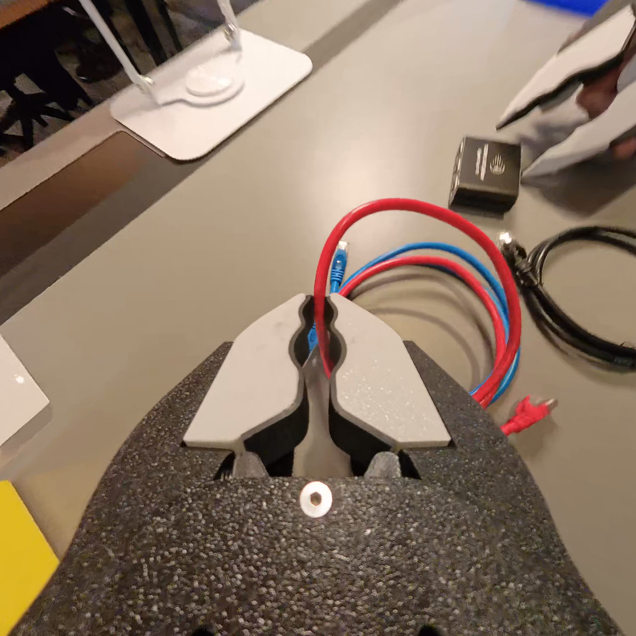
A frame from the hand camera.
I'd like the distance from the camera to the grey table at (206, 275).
That's 9.5 in.
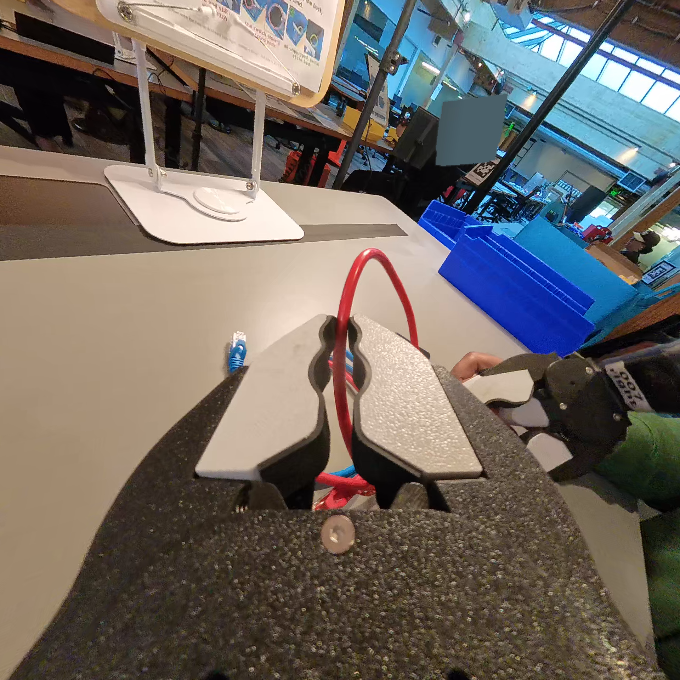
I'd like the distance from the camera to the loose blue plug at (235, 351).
That's 9.6 in.
